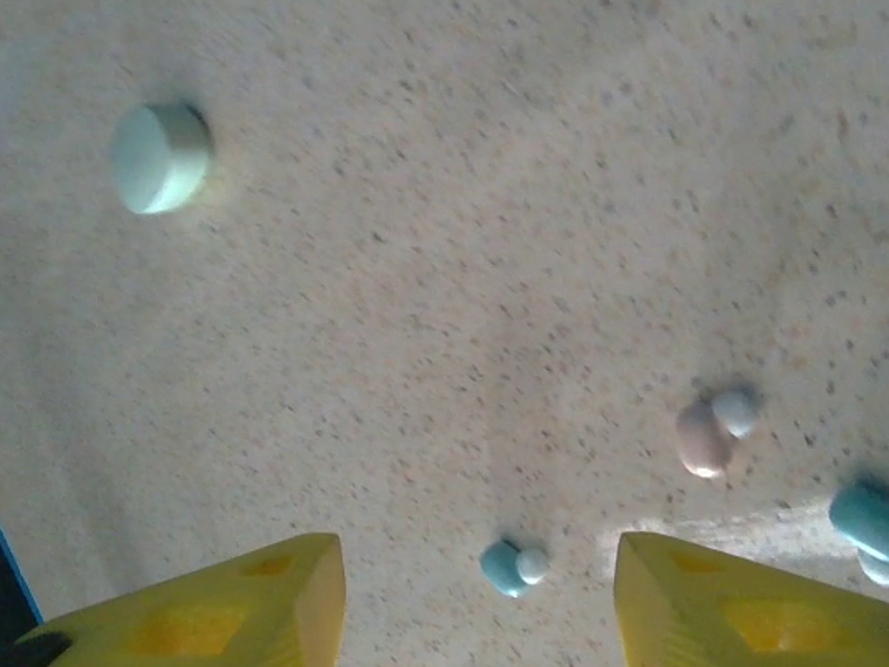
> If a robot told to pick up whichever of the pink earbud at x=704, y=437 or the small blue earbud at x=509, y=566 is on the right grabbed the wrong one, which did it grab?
The small blue earbud.
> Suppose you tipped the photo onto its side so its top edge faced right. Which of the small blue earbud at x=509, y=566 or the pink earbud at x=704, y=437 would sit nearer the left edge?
The small blue earbud.
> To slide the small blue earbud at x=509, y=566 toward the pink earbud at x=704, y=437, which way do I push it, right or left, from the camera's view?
Right.
